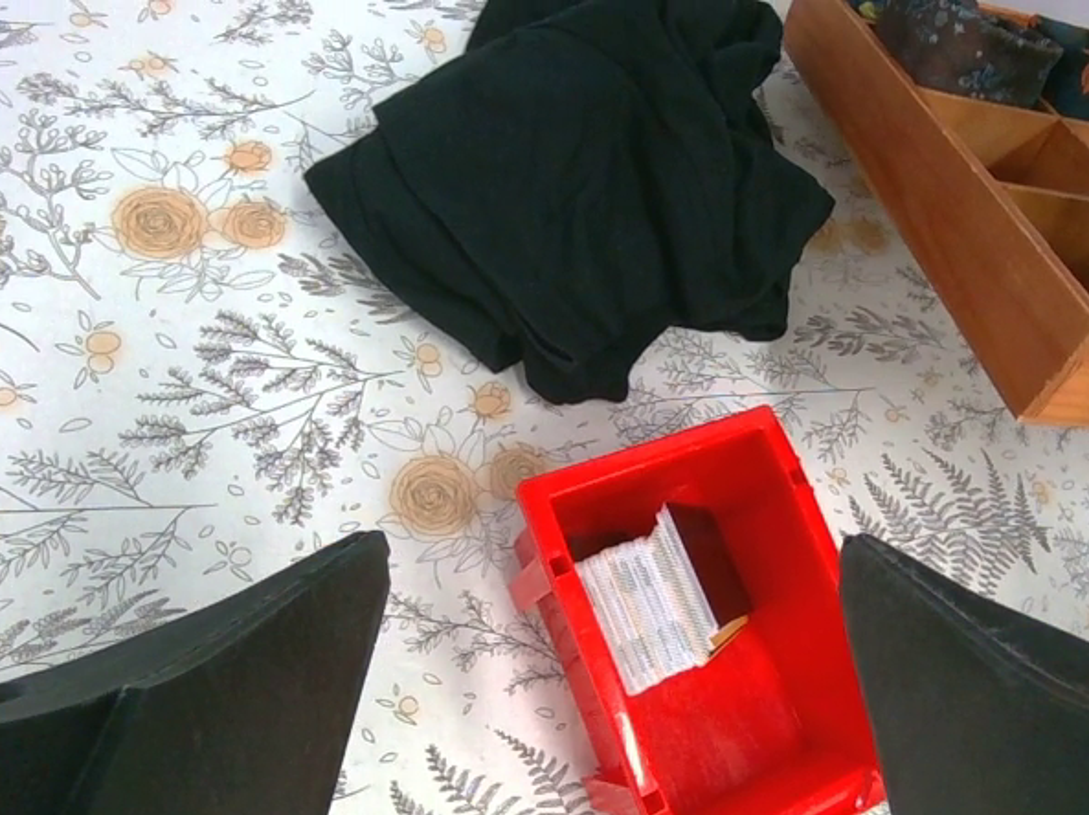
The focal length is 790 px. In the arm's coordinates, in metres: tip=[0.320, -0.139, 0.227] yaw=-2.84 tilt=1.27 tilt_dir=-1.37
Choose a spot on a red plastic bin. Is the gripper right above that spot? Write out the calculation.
Red plastic bin: pixel (739, 770)
Spot straight below the gripper: (468, 668)
Offset right in the image ≈ 0.126 m
Offset up in the image ≈ -0.041 m
Image right, in the arm's axes = (cos(yaw), sin(yaw)) = (cos(-2.84), sin(-2.84)) = (-0.955, -0.297)
Image up, in the arm's axes = (-sin(yaw), cos(yaw)) = (0.297, -0.955)
Move = offset right × image right + offset up × image up = 0.126 × (-0.955, -0.297) + (-0.041) × (0.297, -0.955) = (-0.133, 0.002) m
Goal = tip + move = (0.320, -0.139) + (-0.133, 0.002) = (0.187, -0.137) m
Distance to move = √((-0.133)² + 0.002²) = 0.133 m
Lined up (within 0.02 m)? 0.133 ≥ 0.02, so no
